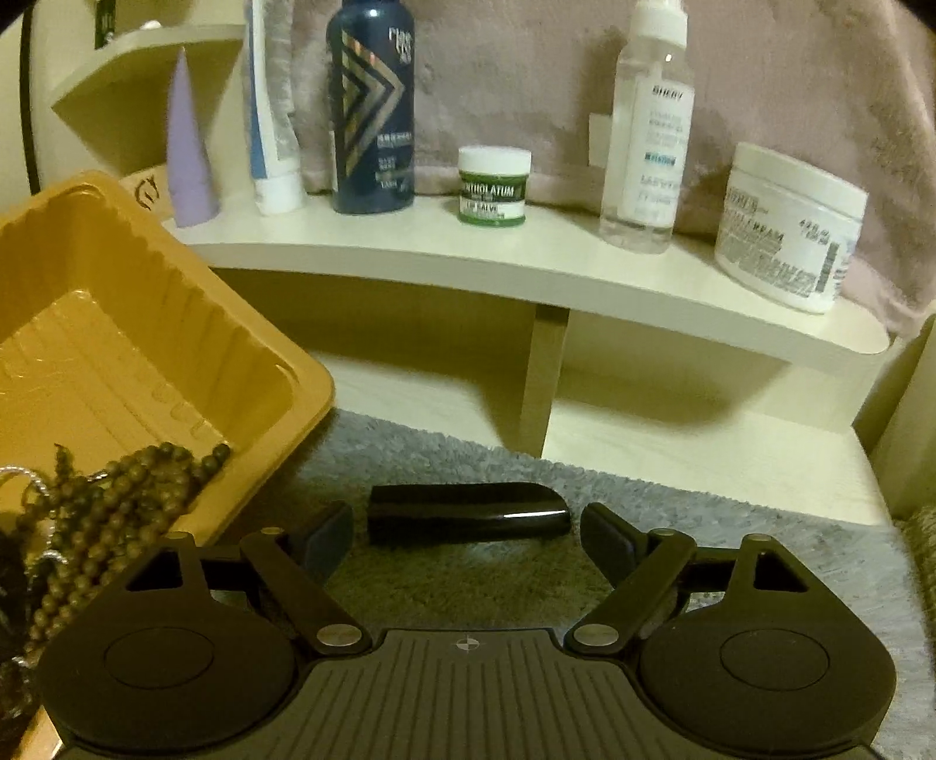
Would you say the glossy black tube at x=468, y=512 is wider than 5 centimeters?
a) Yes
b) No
b)
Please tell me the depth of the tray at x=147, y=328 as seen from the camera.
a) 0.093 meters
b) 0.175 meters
b)
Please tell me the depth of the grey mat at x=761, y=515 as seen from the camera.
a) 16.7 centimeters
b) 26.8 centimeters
a)
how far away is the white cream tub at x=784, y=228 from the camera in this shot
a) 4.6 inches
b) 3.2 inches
a)
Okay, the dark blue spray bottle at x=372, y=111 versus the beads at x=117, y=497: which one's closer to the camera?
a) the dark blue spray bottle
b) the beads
b)
